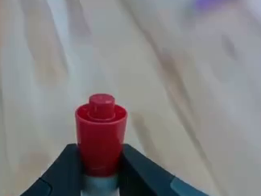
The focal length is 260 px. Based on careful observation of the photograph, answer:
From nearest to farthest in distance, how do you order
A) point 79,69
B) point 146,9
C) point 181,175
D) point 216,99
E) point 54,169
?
point 54,169
point 181,175
point 216,99
point 79,69
point 146,9

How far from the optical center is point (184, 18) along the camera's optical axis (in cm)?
33.8

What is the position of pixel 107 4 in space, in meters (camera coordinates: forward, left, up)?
(0.367, 0.033, 0.127)

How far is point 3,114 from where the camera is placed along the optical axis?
27.8 cm

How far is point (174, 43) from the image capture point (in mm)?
317

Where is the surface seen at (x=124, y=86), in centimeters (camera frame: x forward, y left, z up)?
(28.8, 0.8, 1.2)

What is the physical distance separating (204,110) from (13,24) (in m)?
0.28

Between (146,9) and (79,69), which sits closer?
(79,69)

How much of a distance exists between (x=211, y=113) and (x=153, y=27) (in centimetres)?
13.1

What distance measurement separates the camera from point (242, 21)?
32.6 centimetres

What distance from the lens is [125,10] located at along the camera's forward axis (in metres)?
0.36

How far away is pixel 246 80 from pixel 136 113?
11.1 cm

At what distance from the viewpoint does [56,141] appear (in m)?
0.26

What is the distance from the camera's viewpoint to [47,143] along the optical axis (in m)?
0.26

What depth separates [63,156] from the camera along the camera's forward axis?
0.09 metres

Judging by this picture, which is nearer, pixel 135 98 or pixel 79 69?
pixel 135 98

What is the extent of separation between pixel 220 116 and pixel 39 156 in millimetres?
177

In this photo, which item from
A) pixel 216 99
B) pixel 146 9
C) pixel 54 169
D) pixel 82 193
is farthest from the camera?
pixel 146 9

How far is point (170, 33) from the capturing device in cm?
32.6

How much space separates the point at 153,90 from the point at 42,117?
0.12 meters

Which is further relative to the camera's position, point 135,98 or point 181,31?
point 181,31

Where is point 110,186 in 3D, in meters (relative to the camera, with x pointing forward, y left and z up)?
(0.096, 0.007, -0.033)

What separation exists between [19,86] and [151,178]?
0.869 ft
